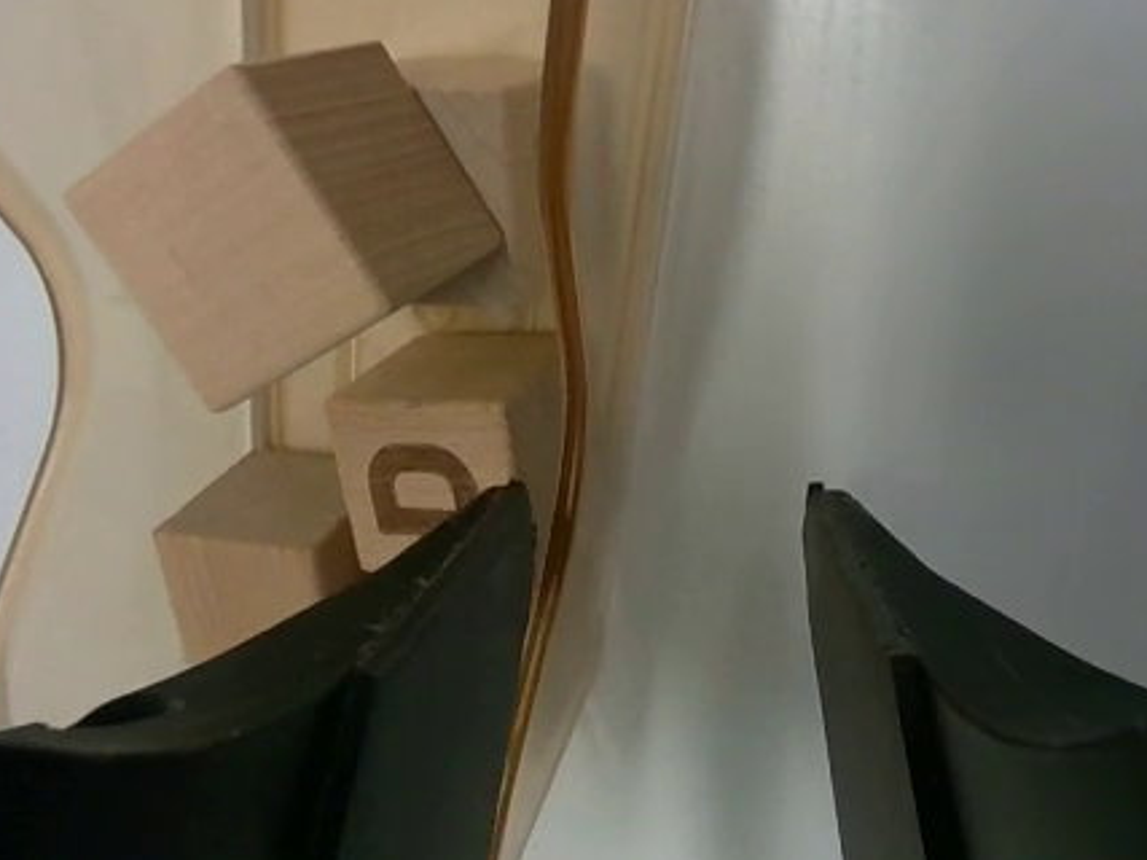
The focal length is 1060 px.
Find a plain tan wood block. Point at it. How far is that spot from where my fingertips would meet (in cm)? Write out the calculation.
Where the fingertips would meet: at (663, 514), depth: about 14.9 cm
Plain tan wood block: at (299, 200), depth: about 11.0 cm
Forward = object depth - fingertip depth = 11.0 - 14.9 = -3.9 cm
Right of the fingertips: about -3.7 cm
Down from the fingertips: about -3.8 cm
Straight-line distance = sqrt(forward^2 + right^2 + down^2) = sqrt((-3.9)^2 + (-3.7)^2 + (-3.8)^2) = 6.6 cm
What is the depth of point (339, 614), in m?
0.098
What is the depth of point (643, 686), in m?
0.203
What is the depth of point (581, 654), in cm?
20.3
